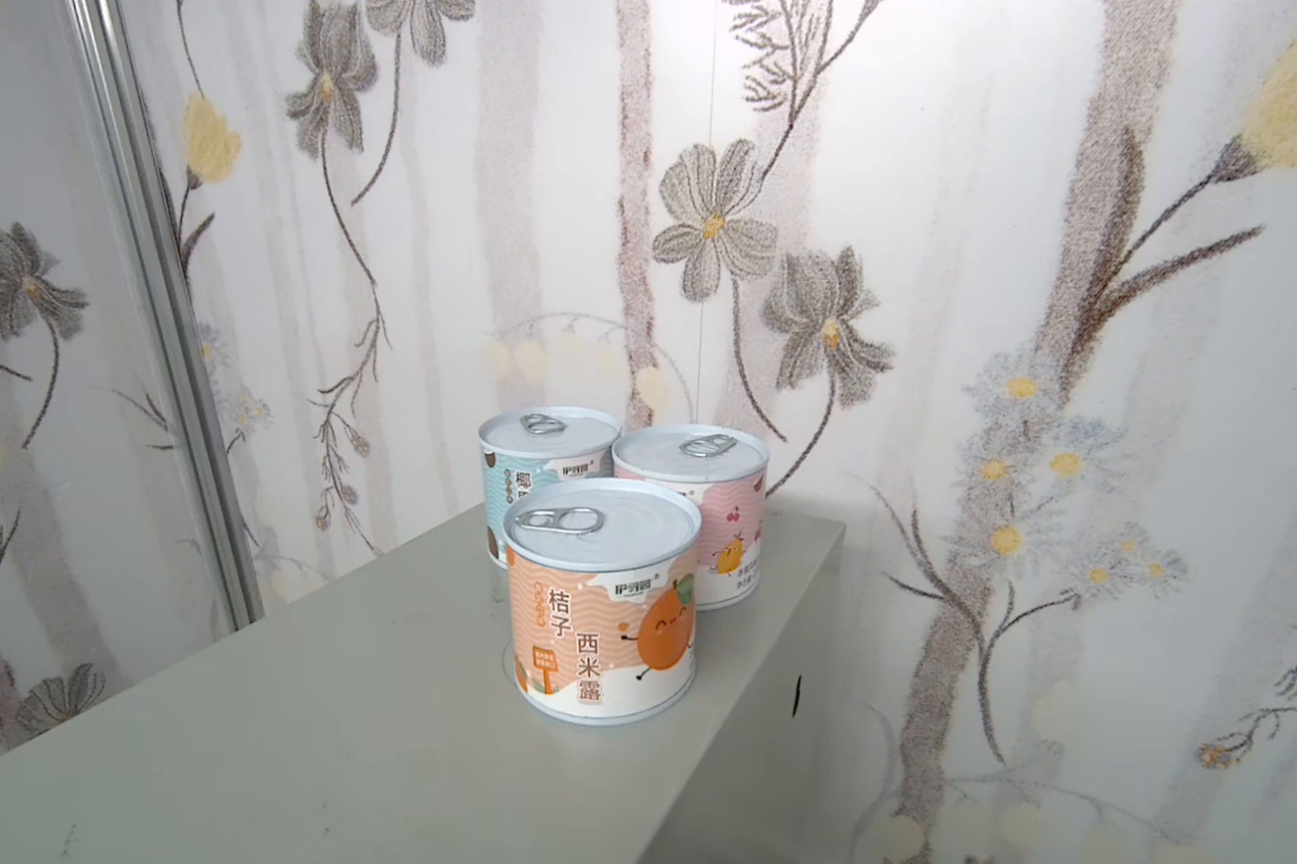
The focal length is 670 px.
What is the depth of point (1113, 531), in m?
0.439
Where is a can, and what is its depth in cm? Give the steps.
Position in the image: (599, 541)
Opposite edges: (510, 602), (694, 602)
Apparent span = 694 − 510 = 184 px
Actual span ≈ 6.6 cm
Distance from the camera = focal length × actual span / apparent span = 670 × 6.6 / 184 = 24.0 cm
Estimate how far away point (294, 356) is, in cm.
71.0
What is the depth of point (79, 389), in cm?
68.9
